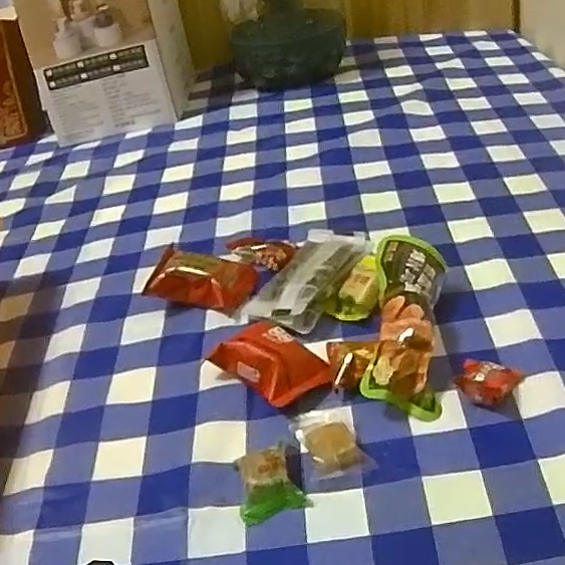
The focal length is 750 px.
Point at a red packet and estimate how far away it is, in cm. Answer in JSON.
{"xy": [264, 353], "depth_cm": 38.9}
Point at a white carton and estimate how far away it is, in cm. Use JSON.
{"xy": [97, 14], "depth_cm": 62.1}
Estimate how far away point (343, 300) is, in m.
0.44
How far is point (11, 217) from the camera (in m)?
0.60
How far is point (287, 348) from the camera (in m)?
0.39
